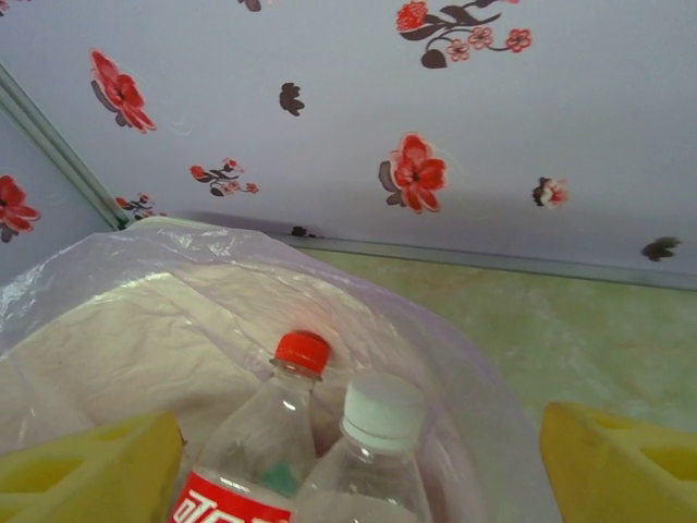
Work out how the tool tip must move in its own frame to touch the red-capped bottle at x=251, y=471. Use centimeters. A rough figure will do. Move the gripper 5 cm left, 10 cm down and 7 cm forward.
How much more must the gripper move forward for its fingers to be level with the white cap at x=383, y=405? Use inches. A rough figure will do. The white cap at x=383, y=405: 2 in.
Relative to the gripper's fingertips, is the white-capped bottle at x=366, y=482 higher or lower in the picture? The white-capped bottle at x=366, y=482 is lower in the picture.
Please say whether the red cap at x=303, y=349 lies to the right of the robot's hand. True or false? False.
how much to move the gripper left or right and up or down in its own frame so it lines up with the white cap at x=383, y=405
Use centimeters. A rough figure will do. The sideways and vertical offset from the gripper's axis to the white cap at x=383, y=405 is 1 cm right and 5 cm down.
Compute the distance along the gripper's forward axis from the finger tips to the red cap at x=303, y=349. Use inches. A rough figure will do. Estimated 5 in.
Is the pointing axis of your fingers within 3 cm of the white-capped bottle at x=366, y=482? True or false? False.
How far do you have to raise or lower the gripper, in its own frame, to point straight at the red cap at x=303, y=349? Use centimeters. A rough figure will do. The up/down move of the end effector in its own frame that lines it up with the red cap at x=303, y=349 is 7 cm down.
